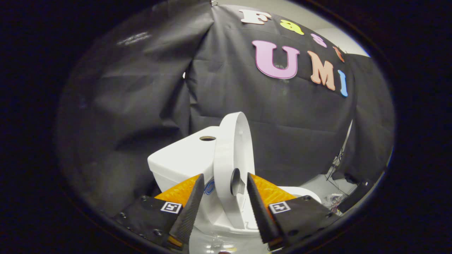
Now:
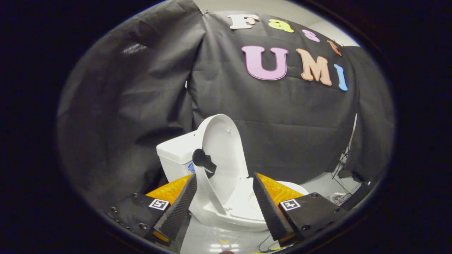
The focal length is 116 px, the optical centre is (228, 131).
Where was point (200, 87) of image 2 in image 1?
[201, 78]
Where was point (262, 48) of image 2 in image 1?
[274, 45]
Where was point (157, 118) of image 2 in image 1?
[148, 113]
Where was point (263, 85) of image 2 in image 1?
[272, 83]
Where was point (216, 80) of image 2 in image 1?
[221, 72]
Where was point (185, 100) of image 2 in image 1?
[182, 92]
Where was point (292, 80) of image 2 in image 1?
[301, 82]
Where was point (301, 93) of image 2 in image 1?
[308, 95]
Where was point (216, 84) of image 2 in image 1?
[220, 77]
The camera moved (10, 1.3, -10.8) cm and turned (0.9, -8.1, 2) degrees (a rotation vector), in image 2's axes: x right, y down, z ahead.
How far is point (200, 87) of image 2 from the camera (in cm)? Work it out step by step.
Same point in image 1: (201, 78)
Lens distortion: too large to triangulate
Depth by eye: about 68.3 cm
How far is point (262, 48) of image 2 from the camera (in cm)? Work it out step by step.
Same point in image 1: (274, 45)
Lens distortion: too large to triangulate
Depth by eye: about 55.4 cm
